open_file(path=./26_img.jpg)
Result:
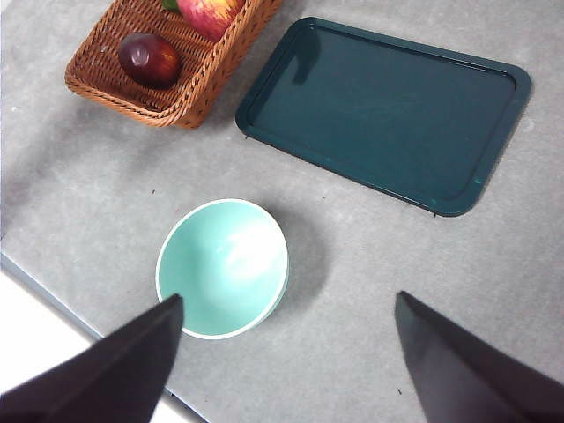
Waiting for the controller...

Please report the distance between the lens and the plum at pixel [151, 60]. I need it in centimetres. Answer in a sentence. The plum at pixel [151, 60] has a depth from the camera of 45 cm.
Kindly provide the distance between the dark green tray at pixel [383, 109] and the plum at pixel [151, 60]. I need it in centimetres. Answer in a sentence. The direct distance between the dark green tray at pixel [383, 109] and the plum at pixel [151, 60] works out to 27 cm.
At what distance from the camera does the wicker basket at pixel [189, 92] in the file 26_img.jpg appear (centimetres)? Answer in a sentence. The wicker basket at pixel [189, 92] in the file 26_img.jpg sits 41 cm from the camera.
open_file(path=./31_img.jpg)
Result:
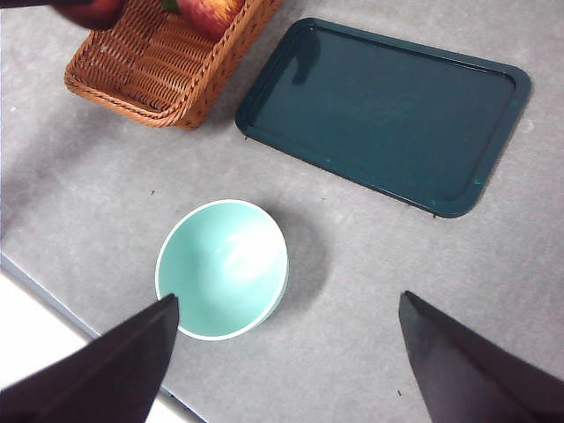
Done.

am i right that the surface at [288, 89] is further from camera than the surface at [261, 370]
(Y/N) Y
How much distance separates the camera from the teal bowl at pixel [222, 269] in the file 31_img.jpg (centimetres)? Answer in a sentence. The teal bowl at pixel [222, 269] in the file 31_img.jpg appears at a camera distance of 39 cm.
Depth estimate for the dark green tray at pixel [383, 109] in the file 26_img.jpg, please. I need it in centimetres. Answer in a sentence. The distance between the camera and the dark green tray at pixel [383, 109] in the file 26_img.jpg comes out to 40 cm.
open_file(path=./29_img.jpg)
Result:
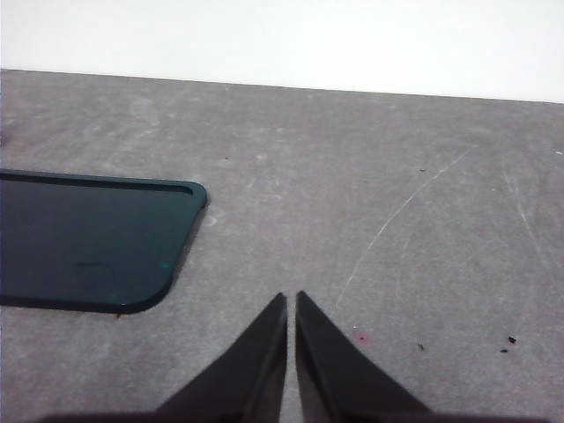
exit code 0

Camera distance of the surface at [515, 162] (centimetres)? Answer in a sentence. The distance between the lens and the surface at [515, 162] is 48 cm.
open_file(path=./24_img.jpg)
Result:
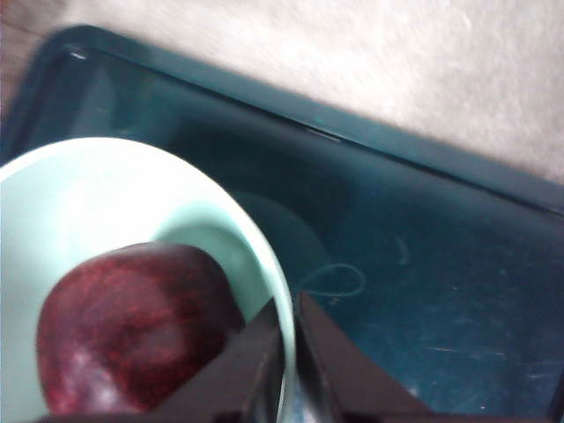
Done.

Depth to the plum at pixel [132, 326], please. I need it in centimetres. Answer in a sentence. The depth of the plum at pixel [132, 326] is 11 cm.
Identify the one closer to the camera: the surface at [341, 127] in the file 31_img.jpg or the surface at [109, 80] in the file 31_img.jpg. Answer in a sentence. Comparing how far the surface at [341, 127] in the file 31_img.jpg and the surface at [109, 80] in the file 31_img.jpg are from the camera, the nearer is the surface at [341, 127] in the file 31_img.jpg.
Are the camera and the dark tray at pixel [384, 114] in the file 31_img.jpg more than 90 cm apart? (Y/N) N
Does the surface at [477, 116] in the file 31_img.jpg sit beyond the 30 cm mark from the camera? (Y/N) Y
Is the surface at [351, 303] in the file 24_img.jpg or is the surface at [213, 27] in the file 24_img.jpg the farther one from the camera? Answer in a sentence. Depth comparison of the surface at [351, 303] in the file 24_img.jpg and the surface at [213, 27] in the file 24_img.jpg: the farther is the surface at [213, 27] in the file 24_img.jpg.
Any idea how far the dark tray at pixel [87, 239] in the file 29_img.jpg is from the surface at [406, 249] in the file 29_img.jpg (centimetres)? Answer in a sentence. The distance of the dark tray at pixel [87, 239] in the file 29_img.jpg from the surface at [406, 249] in the file 29_img.jpg is about 26 cm.
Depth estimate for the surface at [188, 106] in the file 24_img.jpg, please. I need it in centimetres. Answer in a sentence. The surface at [188, 106] in the file 24_img.jpg has a depth from the camera of 17 cm.
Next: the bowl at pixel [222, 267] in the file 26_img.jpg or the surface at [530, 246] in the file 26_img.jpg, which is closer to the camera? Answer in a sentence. Of the surface at [530, 246] in the file 26_img.jpg and the bowl at pixel [222, 267] in the file 26_img.jpg, the one nearer the lens is the surface at [530, 246] in the file 26_img.jpg.
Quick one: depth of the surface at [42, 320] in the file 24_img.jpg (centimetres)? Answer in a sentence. The depth at the surface at [42, 320] in the file 24_img.jpg is 11 cm.
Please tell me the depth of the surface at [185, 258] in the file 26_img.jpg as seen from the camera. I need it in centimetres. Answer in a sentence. The range from the camera to the surface at [185, 258] in the file 26_img.jpg is 37 cm.
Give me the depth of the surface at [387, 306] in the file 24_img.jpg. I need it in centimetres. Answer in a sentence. The range from the camera to the surface at [387, 306] in the file 24_img.jpg is 15 cm.
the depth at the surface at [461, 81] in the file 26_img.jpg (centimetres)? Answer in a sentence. The camera sees the surface at [461, 81] in the file 26_img.jpg at a depth of 39 cm.
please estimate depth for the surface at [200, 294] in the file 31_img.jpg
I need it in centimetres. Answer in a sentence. Seen from the camera, the surface at [200, 294] in the file 31_img.jpg lies at a depth of 37 cm.
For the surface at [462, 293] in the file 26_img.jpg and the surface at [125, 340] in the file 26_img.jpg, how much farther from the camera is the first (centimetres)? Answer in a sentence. Relative to the camera, the surface at [462, 293] in the file 26_img.jpg is deeper than the surface at [125, 340] in the file 26_img.jpg by 24 cm.
